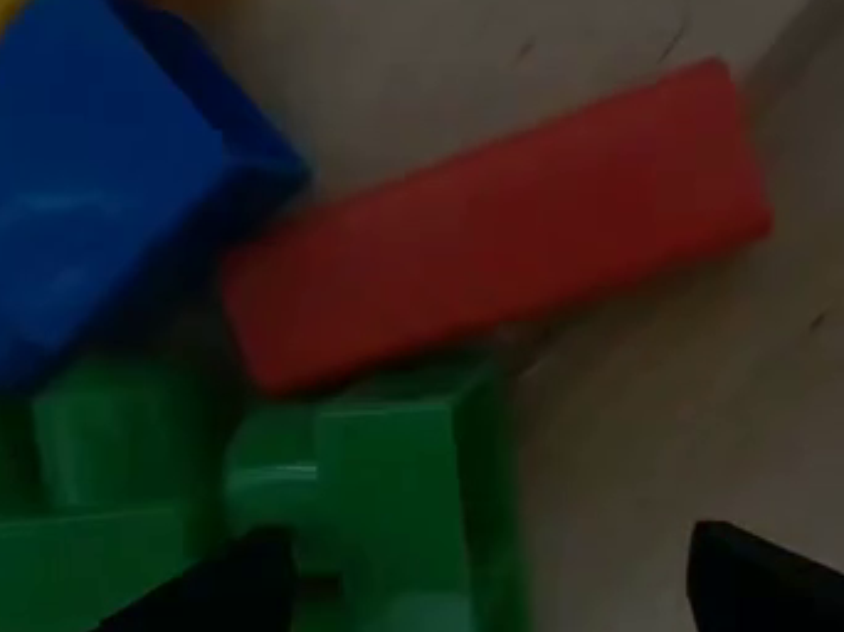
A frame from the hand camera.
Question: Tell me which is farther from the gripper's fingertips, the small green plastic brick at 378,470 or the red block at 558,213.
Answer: The red block

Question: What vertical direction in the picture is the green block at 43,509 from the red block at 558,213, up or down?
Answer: Down

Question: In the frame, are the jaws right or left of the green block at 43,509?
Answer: Right

